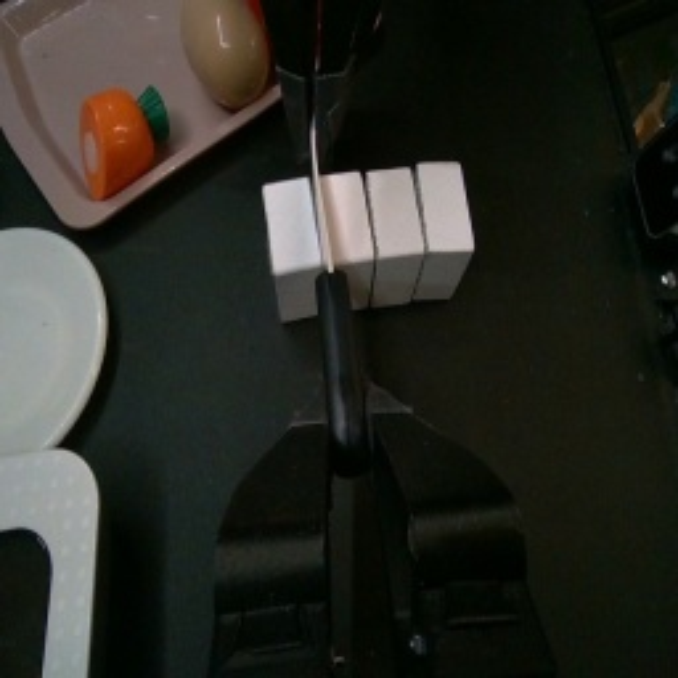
**I want to know how far the spot at (255, 144) is from the camera. [metres] A rough figure will do. Just the number.**
0.27

**How far does the spot at (658, 454) lie from the point of view of this shot? [metres] A rough figure will do. Just the number.**
0.22

**What's the distance to the spot at (9, 438) from the camera position? [metres] A rough figure will do. Just the number.**
0.20

**How far is the spot at (91, 234) from where the picture was taken? [metres] A rough figure will do. Just the number.**
0.25

**How much distance separates the camera from the spot at (237, 430)? [metres] A rough figure will do. Just the number.**
0.21

**Estimate the camera's range to the spot at (414, 395). [metres] A rough figure will do. Just the number.**
0.22

